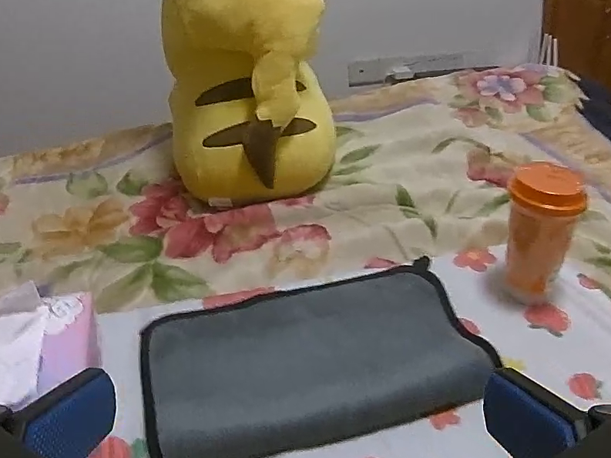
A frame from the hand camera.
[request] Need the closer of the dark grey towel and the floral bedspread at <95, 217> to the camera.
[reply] The dark grey towel.
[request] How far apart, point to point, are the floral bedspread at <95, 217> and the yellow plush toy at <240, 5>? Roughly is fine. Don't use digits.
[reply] Fifteen inches.
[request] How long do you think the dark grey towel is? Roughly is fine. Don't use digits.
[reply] Twelve inches.
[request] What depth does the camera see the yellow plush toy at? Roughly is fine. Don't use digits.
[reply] Twenty-six inches.
